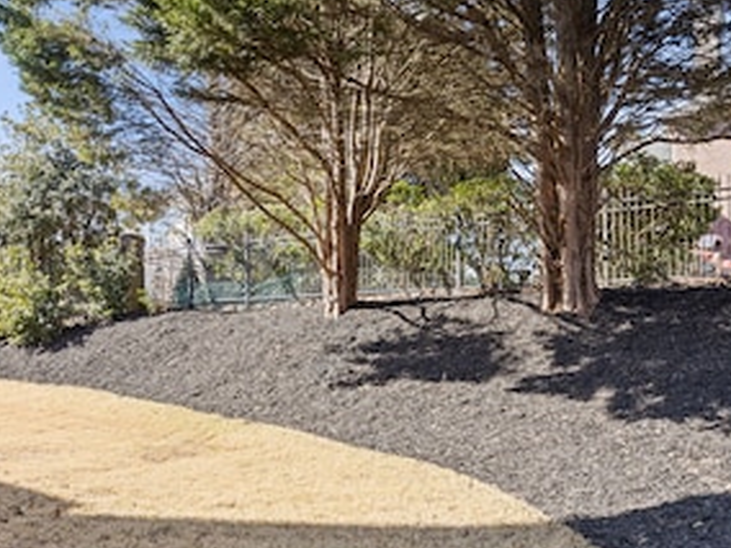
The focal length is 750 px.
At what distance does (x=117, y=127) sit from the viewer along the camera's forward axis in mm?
10790

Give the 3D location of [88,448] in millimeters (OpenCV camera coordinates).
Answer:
(-2645, 1685, 7022)

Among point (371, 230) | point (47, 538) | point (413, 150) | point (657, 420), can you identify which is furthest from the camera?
point (371, 230)

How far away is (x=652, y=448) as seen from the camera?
18.5ft

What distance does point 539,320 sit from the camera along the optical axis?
8.84 meters

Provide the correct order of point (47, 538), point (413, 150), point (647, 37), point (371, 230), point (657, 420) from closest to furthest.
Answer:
1. point (47, 538)
2. point (657, 420)
3. point (647, 37)
4. point (413, 150)
5. point (371, 230)

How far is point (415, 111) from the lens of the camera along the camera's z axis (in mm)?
9487

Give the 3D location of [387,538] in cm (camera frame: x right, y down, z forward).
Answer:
(13, 156, 429)

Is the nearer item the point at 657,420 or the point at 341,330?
the point at 657,420

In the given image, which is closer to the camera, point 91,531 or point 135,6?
point 91,531

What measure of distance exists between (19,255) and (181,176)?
6.18 metres

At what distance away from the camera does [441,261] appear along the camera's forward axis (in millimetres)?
11872

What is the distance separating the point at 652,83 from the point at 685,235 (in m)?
3.22

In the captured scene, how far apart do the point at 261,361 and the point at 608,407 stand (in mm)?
4792

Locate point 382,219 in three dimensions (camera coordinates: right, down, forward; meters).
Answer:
(0.26, -0.83, 12.29)

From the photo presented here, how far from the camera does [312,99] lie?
10.0 meters

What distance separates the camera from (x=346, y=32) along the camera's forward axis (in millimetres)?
8407

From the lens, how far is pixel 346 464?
245 inches

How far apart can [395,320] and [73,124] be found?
17.4 ft

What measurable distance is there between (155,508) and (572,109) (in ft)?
19.5

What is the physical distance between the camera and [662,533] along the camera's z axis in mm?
4101

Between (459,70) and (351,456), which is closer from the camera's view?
(351,456)

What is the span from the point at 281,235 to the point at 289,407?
229 inches
